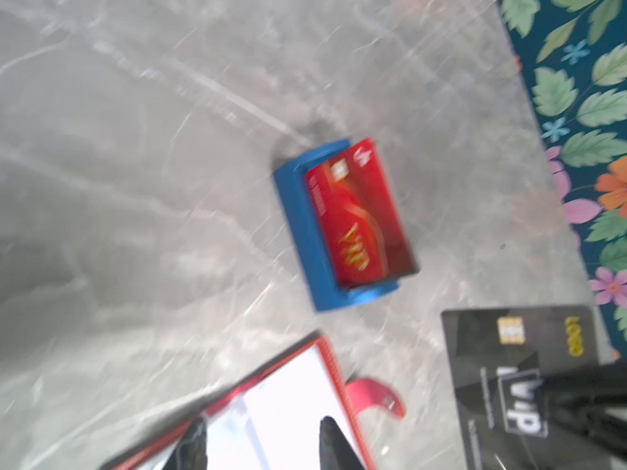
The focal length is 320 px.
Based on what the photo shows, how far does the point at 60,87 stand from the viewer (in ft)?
0.557

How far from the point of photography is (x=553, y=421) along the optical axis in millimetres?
147

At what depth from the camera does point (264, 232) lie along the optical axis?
22.7cm

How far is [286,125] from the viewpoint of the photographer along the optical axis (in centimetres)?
26.0

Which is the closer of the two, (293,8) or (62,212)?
(62,212)

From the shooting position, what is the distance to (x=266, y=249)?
8.85 inches

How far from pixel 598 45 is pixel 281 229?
1.895 feet

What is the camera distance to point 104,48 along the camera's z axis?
189 mm

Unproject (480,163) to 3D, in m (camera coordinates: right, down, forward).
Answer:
(0.199, -0.080, 0.425)

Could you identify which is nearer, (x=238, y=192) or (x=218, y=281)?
(x=218, y=281)

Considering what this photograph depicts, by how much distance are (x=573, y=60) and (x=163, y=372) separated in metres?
0.689

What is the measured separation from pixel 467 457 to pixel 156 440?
0.163 meters

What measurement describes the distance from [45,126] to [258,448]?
216mm

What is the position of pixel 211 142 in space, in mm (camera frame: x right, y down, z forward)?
(-73, -61, 218)

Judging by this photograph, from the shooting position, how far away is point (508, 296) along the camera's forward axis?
15.59 inches

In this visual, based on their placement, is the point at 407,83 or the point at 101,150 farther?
the point at 407,83

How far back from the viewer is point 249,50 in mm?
255

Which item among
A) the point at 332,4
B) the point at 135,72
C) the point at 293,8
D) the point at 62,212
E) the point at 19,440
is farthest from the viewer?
the point at 332,4

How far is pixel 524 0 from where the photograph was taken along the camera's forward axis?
58.2cm

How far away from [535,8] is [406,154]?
0.428 m

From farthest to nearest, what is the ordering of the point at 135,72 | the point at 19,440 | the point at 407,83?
the point at 407,83 > the point at 135,72 > the point at 19,440

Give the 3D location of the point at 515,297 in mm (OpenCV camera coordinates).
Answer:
(231, 70, 404)

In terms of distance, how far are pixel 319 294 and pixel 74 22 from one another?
228 millimetres
